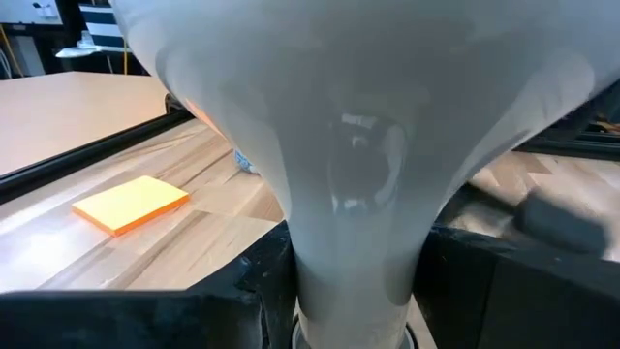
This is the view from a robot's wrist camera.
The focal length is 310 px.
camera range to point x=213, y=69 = 5 centimetres
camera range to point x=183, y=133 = 47 centimetres
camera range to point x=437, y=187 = 6 centimetres
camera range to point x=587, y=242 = 15 centimetres
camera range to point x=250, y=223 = 26 centimetres
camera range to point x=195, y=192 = 31 centimetres
